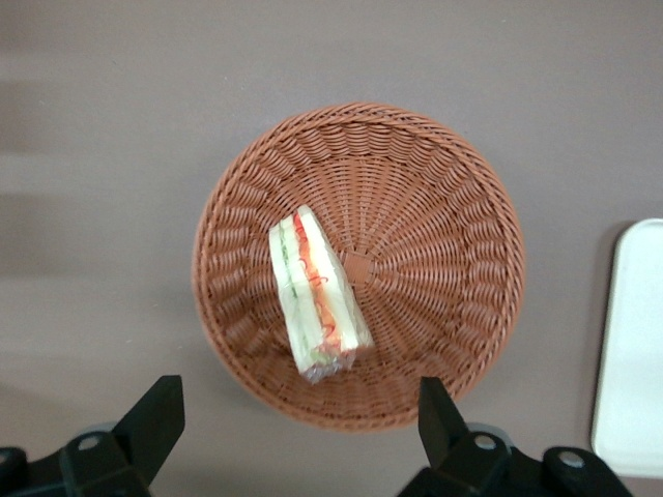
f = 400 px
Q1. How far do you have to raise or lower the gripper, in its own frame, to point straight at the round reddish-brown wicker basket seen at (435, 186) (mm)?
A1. The up/down move of the end effector in its own frame that lines it up with the round reddish-brown wicker basket seen at (435, 186) is 78 millimetres up.

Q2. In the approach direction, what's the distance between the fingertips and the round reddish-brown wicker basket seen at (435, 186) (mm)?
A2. 241 millimetres or so.

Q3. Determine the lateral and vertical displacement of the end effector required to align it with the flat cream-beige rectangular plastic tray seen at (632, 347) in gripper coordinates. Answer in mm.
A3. It's 320 millimetres to the right and 84 millimetres down.

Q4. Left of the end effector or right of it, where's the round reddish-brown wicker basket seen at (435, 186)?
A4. Easy: right.

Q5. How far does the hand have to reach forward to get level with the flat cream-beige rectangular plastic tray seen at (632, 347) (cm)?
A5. 24 centimetres in the pointing direction.

